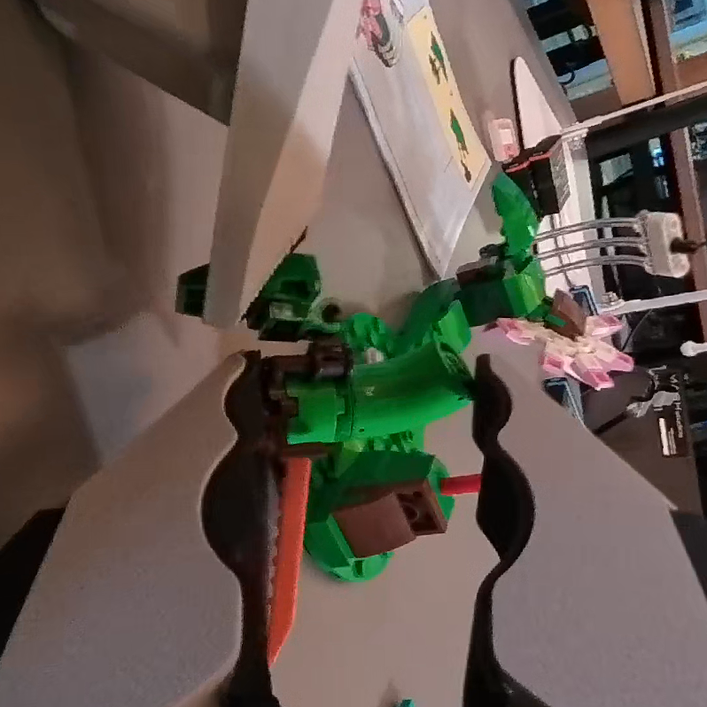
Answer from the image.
Estimate how far from the lens the point at x=688, y=599 is. Report lengths in m. Use a full sentence.
Relative to the camera, the point at x=688, y=599 sits at a depth of 0.077 metres.
From the camera's point of view, is the point at x=115, y=703 more than 0.1 metres away? Reply YES or NO.
NO
Report the point-to-point distance between the point at x=77, y=156 and the point at x=688, y=599. Report lengths in m. Use a full sentence.
The straight-line distance between the point at x=77, y=156 and the point at x=688, y=599 is 0.133 metres.
Estimate depth: the point at x=77, y=156. Report lengths in m. Use a full sentence.
From the lens, the point at x=77, y=156 is about 0.147 metres away.
